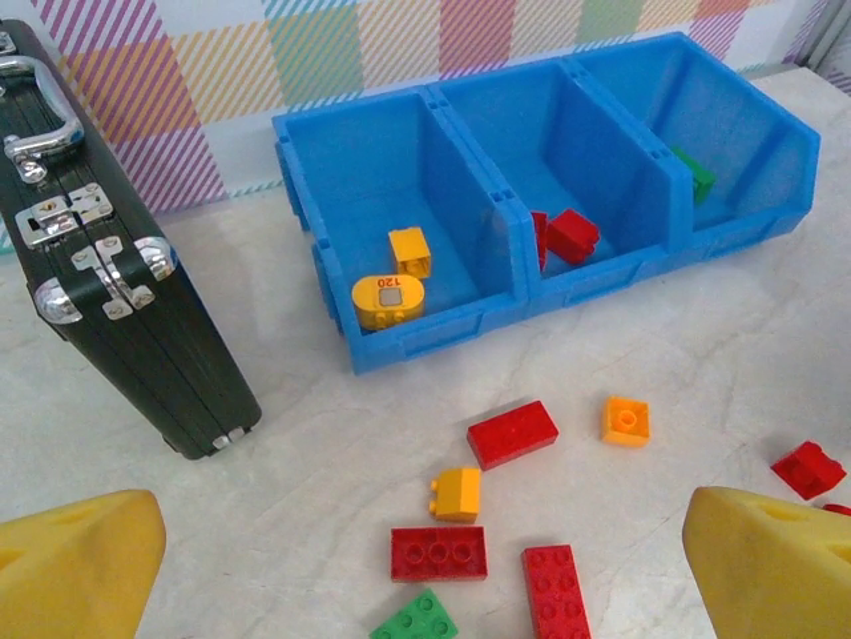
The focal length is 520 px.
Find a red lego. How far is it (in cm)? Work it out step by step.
Pixel: (447, 553)
Endpoints: (391, 555), (484, 552)
Size in pixels = √((484 − 391)² + (555 − 552)²) = 93 px
Real size ≈ 6.3 cm
Depth = focal length × real size / size in pixels = 520 × 6.3 / 93 = 35.2 cm
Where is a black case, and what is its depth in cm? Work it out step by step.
Pixel: (111, 286)
Endpoints: (28, 287), (148, 210)
Size in pixels = √((148 − 28)² + (287 − 210)²) = 143 px
Real size ≈ 6.5 cm
Depth = focal length × real size / size in pixels = 520 × 6.5 / 143 = 23.6 cm
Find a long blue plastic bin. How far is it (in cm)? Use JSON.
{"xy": [454, 159], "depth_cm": 46.3}
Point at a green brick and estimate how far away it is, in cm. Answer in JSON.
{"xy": [423, 619], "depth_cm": 32.8}
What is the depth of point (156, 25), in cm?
44.8
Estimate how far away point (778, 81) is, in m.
0.719
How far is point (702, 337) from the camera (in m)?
0.474
